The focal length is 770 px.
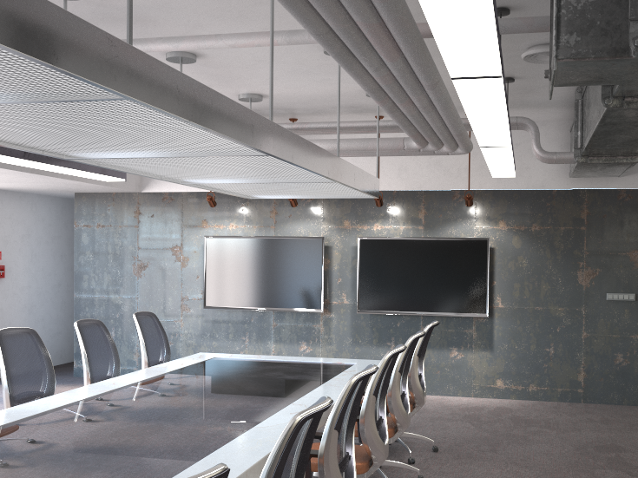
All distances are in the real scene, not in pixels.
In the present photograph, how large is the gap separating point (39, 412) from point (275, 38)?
110 inches

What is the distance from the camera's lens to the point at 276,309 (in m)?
9.83

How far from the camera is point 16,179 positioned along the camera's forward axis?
29.2 ft

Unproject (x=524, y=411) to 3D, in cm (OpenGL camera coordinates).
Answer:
(230, -193, -844)

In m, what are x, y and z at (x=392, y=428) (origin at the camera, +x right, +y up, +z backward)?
(0.54, -1.40, -5.62)

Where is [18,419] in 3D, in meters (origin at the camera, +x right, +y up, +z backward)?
(-1.73, -1.04, -4.48)

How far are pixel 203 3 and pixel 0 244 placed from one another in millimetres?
6725

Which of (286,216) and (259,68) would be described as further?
(286,216)

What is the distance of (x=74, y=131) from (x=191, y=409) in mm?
1896

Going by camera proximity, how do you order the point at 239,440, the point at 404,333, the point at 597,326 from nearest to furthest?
1. the point at 239,440
2. the point at 597,326
3. the point at 404,333

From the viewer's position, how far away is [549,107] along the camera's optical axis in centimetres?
828

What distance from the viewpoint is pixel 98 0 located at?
5.11 meters

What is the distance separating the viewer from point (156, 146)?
434cm

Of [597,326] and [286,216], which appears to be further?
[286,216]

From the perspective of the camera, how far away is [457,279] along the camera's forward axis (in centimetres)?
923

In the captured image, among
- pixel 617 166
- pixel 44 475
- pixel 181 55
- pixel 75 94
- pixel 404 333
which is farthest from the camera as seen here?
pixel 404 333

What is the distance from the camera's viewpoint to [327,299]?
979 centimetres

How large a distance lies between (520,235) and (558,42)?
5.66 m

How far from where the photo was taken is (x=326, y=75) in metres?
7.07

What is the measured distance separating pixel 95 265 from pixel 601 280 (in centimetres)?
660

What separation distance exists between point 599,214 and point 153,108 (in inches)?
278

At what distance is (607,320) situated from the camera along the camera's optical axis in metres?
8.89

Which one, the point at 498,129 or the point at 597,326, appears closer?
the point at 498,129
